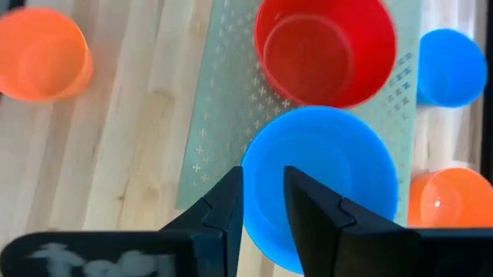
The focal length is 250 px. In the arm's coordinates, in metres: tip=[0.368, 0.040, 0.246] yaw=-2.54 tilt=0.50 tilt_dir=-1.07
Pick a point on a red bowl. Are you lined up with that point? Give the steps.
Red bowl: pixel (326, 43)
Going straight down, the gripper lands at: (251, 177)
Gap right in the picture ≈ 0.073 m
Gap up in the picture ≈ 0.126 m
Picture right, in the arm's axes = (cos(yaw), sin(yaw)) = (cos(-2.54), sin(-2.54)) = (-0.824, -0.566)
Picture up, in the arm's axes = (-sin(yaw), cos(yaw)) = (0.566, -0.824)
Move = gap right × picture right + gap up × picture up = 0.073 × (-0.824, -0.566) + 0.126 × (0.566, -0.824) = (0.011, -0.145) m
Goal = tip + move = (0.368, 0.040) + (0.011, -0.145) = (0.379, -0.105) m
Distance to move = √(0.011² + (-0.145)²) = 0.145 m
Lined up (within 0.02 m)? 0.145 ≥ 0.02, so no
